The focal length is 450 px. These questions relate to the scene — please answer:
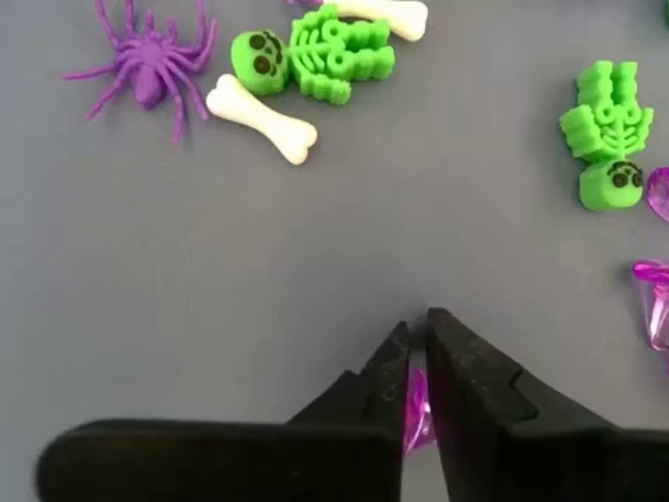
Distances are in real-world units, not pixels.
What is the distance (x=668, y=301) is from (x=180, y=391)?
12.0cm

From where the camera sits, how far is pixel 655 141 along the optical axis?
11.0 cm

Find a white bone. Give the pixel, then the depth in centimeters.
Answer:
(262, 115), 10.0 centimeters

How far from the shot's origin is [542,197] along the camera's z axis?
0.355 ft

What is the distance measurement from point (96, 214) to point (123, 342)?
2.9 centimetres

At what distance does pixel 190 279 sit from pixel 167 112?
0.124 feet

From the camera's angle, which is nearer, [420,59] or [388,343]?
[388,343]

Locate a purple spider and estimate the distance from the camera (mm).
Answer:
[151, 63], 100 mm

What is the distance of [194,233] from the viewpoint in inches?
4.07

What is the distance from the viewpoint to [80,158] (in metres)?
0.102

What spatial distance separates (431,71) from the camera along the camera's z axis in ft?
0.351

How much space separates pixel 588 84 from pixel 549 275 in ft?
0.153

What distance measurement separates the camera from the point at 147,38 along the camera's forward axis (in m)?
0.100

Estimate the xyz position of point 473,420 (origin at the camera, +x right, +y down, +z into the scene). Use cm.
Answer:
(2.1, 2.6, 6.7)

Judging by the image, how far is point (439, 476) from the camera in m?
0.106

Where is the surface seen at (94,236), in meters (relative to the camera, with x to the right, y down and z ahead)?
(-0.053, -0.003, 0.102)

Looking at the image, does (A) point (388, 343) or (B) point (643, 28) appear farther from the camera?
(B) point (643, 28)

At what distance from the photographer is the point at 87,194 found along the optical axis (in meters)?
0.102
